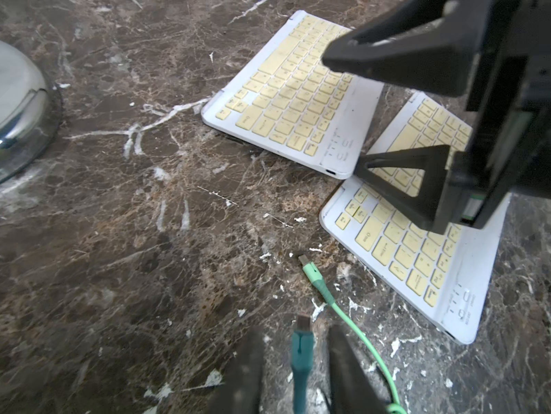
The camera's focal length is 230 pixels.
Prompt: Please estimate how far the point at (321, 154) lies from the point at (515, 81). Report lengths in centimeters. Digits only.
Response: 13.3

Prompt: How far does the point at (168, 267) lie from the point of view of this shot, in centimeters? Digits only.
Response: 16.5

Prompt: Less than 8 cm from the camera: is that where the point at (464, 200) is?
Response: no

